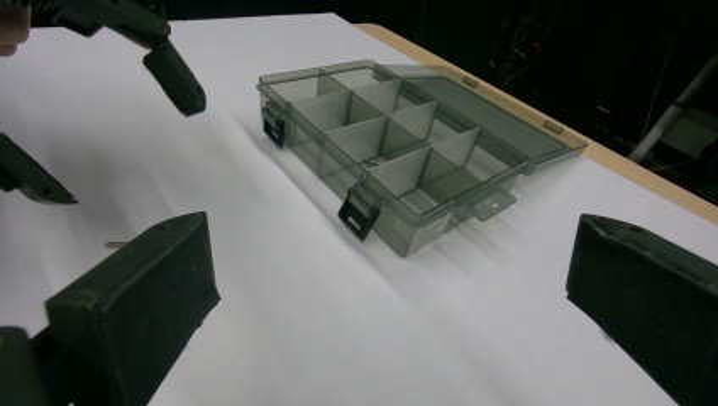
Checking the spot at pixel (259,142) against the spot at pixel (336,44), the farther from the camera turns out to be the spot at pixel (336,44).
Checking the spot at pixel (354,142) against the spot at pixel (361,337), the one with less depth is the spot at pixel (361,337).
The depth of the spot at pixel (654,70) is one thousand four hundred thirty-two millimetres.
From the look of it, the spot at pixel (525,60) is one thousand eight hundred nine millimetres from the camera.
